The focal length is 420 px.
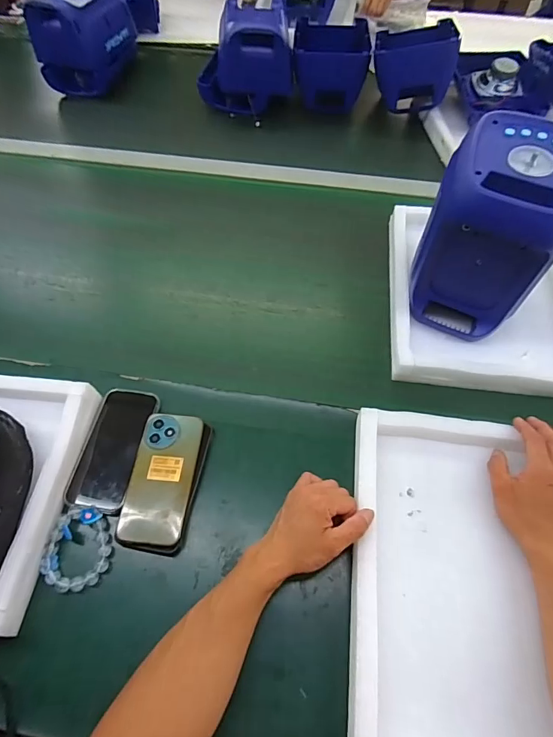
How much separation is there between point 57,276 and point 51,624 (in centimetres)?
53.9

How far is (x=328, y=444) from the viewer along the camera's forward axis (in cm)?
53.8

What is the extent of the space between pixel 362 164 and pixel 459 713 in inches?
40.96

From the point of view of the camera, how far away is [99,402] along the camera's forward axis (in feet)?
1.87

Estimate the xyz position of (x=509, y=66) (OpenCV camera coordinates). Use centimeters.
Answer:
(53.3, -69.1, 95.1)

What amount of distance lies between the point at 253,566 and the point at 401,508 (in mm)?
190

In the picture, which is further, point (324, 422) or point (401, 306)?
point (401, 306)

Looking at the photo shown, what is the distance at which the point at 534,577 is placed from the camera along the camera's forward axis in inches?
16.78

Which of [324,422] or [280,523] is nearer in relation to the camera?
[280,523]

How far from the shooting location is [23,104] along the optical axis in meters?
1.23

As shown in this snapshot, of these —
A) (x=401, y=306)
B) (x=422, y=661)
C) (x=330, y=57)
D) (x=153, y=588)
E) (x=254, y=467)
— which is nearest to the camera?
(x=422, y=661)

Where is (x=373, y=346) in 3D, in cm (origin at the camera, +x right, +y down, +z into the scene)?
(15.7, -3.5, 67.2)

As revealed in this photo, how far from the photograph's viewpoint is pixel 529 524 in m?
0.44

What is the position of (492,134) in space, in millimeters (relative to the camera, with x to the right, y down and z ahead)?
(266, -287, 511)

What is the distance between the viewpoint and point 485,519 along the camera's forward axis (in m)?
0.48

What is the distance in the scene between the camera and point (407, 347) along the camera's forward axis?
607 millimetres

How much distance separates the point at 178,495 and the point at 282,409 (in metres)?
0.18

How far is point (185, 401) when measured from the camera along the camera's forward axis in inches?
22.95

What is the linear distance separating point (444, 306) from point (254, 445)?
1.194ft

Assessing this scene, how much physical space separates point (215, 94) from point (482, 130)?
722 mm

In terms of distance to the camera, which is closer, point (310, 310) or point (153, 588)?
point (153, 588)

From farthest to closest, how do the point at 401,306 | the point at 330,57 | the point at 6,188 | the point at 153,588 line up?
the point at 330,57 > the point at 6,188 > the point at 401,306 > the point at 153,588

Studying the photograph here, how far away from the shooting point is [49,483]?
0.48 metres
